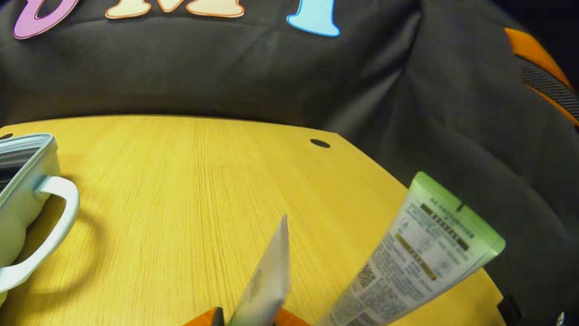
<question>Tell which is farther away: the surface at <416, 128> or the surface at <272, 64>.</question>
<answer>the surface at <416, 128></answer>
<question>Quick one: how much further out is the surface at <365, 50> than the table near <175, 182> (centimetres)?</question>
<answer>34.4cm</answer>
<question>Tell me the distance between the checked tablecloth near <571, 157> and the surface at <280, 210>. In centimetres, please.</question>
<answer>not found</answer>
